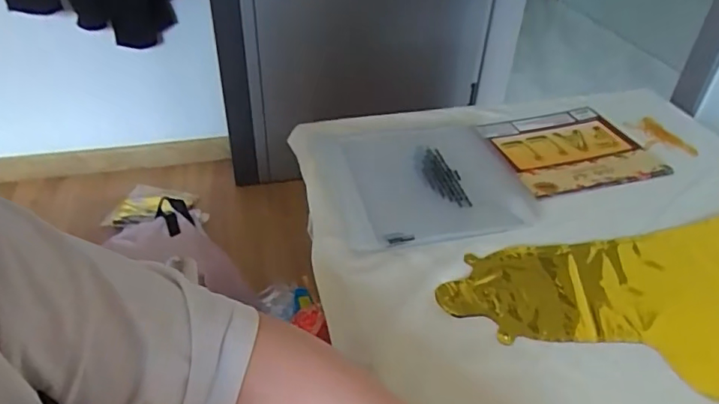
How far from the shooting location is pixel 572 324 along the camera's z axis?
47.8 cm

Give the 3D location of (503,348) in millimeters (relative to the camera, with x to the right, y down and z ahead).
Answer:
(122, 124, 449)

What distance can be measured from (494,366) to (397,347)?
0.269 ft

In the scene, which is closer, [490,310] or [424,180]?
[490,310]

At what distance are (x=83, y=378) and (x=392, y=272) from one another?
0.932 feet

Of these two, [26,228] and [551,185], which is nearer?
[26,228]

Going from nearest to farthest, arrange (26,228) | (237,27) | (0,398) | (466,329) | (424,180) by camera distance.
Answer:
(0,398) → (26,228) → (466,329) → (424,180) → (237,27)

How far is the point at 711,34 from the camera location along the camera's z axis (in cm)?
96.1

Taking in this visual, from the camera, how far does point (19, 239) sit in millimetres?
281

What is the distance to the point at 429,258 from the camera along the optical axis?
0.529 meters

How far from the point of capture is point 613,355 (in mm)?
445

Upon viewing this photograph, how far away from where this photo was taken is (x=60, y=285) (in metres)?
0.292

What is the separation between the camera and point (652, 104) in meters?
0.821

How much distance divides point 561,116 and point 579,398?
0.473m

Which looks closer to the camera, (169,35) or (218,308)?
(218,308)

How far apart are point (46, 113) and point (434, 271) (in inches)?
70.77

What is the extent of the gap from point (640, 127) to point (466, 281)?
1.376 ft

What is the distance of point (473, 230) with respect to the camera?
1.836ft

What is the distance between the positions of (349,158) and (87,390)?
1.373ft

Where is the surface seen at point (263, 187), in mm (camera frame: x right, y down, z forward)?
(-334, -51, 1850)

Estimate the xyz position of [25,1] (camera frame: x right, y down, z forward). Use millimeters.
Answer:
(-881, -530, 1396)

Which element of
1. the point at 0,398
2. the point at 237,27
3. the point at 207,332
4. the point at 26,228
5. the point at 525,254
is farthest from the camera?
the point at 237,27

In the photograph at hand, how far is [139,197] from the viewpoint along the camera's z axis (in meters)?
1.824
